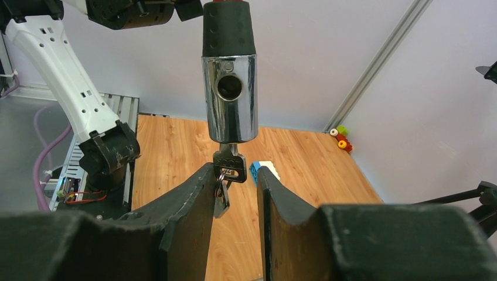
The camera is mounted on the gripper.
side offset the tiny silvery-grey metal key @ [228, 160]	0.3 cm left
